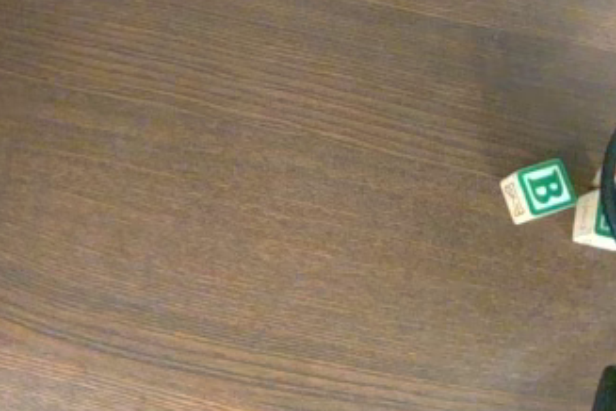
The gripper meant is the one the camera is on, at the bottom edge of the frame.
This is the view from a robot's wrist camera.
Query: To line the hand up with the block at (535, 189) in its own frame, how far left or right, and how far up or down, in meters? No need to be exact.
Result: 0.14 m right / 0.09 m down
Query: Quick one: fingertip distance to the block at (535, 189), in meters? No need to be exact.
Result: 0.31 m
